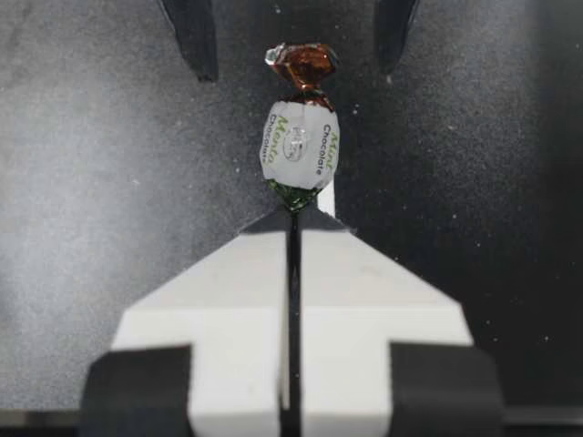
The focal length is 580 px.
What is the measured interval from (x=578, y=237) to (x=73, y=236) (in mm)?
290

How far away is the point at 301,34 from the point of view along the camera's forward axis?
347 mm

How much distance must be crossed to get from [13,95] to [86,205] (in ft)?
0.272

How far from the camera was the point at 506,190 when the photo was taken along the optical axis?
332 millimetres

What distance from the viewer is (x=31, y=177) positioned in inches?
13.54

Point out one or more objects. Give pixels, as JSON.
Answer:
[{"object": "candy", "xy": [301, 146]}]

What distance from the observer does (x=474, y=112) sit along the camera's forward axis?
33.8cm

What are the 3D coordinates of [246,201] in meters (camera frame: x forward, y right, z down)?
(0.337, -0.024, -0.015)

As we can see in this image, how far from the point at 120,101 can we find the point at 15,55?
0.072 metres

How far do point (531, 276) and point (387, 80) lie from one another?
0.457 ft

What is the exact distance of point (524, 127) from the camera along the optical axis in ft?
1.102

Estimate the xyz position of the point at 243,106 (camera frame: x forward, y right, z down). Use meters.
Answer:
(0.344, -0.027, -0.071)

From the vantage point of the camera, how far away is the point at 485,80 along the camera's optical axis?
1.115 ft

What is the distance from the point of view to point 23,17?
35.6cm

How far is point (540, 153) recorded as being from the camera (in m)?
0.334
